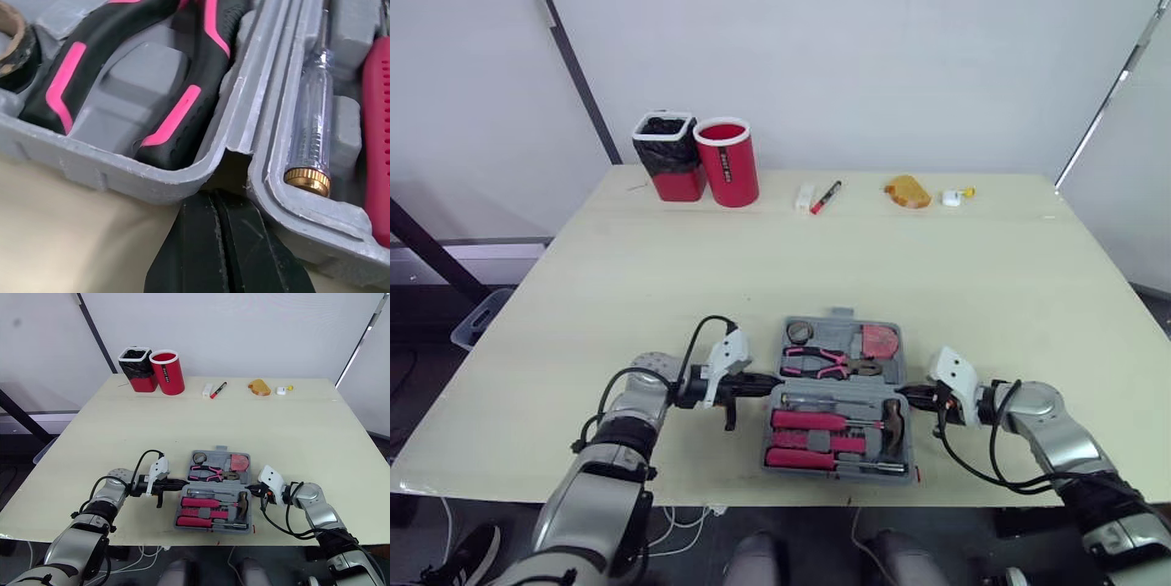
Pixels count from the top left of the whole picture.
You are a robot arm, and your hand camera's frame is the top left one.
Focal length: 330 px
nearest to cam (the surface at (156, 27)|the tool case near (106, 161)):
The tool case near (106, 161).
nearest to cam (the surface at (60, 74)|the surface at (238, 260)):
The surface at (238, 260).
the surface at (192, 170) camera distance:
0.078 metres.
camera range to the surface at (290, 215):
0.076 metres.
